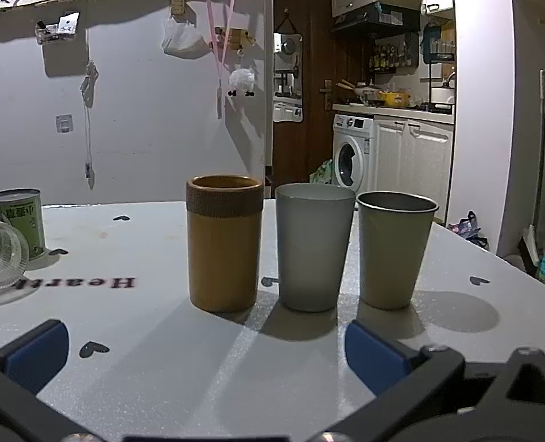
### Out of the spot at (55,37) and the spot at (542,5), which one is the farther away?
(1) the spot at (542,5)
(2) the spot at (55,37)
(1)

### Out of the spot at (126,220) and the spot at (221,125), which one is the farther away?
(1) the spot at (221,125)
(2) the spot at (126,220)
(1)

### I'd like the distance from the camera to the spot at (74,11).
(1) 1.127 metres
(2) 0.805 metres
(1)

### Give me the depth of the spot at (12,26).
(1) 0.669 metres
(2) 1.752 metres
(3) 1.082 metres
(3)

### I'd like the distance from the camera to the spot at (171,16).
(1) 2.533 metres
(2) 1.212 metres
(3) 0.278 metres
(4) 0.580 metres
(2)

